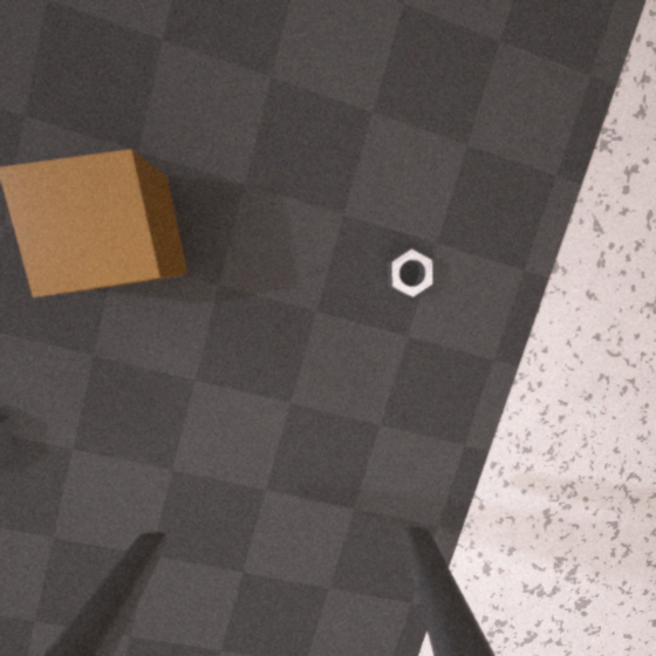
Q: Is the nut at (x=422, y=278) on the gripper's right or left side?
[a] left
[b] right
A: [b] right
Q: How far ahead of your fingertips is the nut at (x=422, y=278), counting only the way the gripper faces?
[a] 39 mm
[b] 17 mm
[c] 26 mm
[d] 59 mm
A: [a] 39 mm
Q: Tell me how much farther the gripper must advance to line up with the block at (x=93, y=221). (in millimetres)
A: 7 mm
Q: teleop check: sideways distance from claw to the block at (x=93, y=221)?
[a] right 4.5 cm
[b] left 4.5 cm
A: [b] left 4.5 cm
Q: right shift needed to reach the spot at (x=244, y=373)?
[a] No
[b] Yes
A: [a] No
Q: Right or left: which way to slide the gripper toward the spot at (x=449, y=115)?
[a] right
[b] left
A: [a] right
